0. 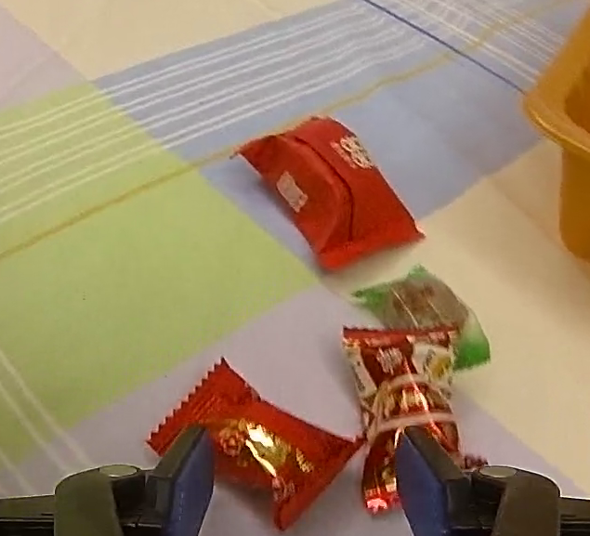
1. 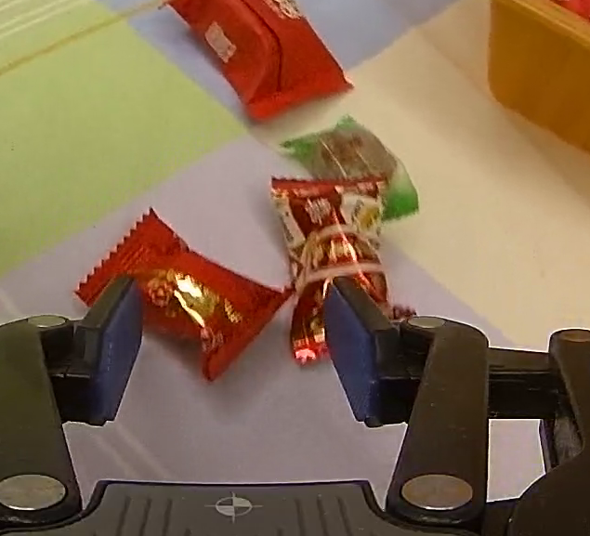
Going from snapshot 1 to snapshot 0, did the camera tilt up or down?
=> Up.
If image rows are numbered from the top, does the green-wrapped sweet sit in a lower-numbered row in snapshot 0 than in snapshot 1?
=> No.
